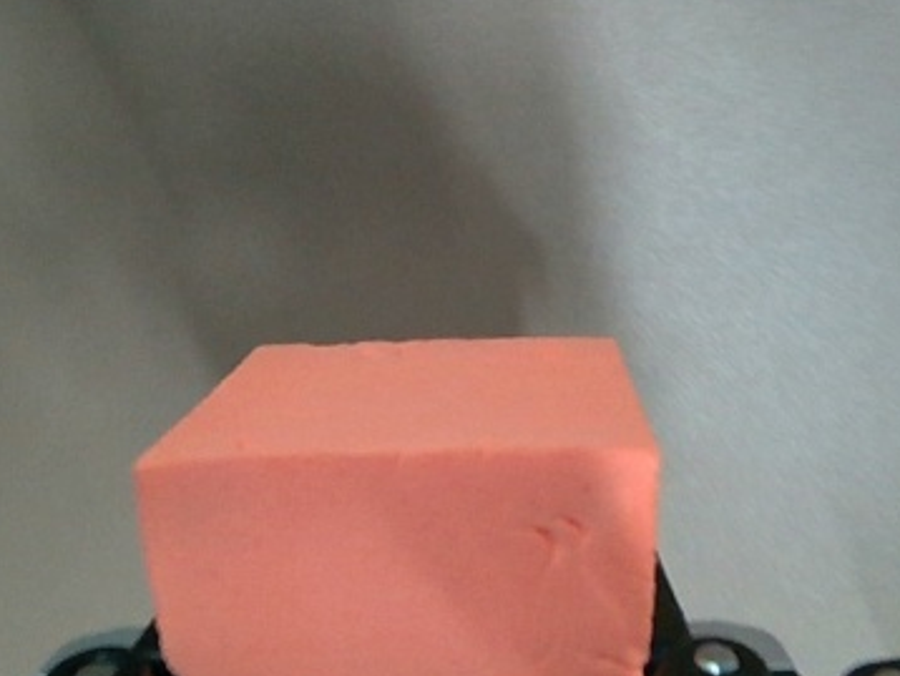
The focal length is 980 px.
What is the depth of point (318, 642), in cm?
11.1
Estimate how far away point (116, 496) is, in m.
0.23
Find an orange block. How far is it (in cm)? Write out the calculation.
Position in the image: (400, 534)
Opposite edges: (152, 574), (652, 574)
Size in pixels = 652 − 152 = 500 px
Actual size ≈ 5.7 cm
Depth = focal length × actual size ÷ size in pixels = 980 × 5.7 ÷ 500 = 11.2 cm
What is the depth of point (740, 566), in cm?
23.2
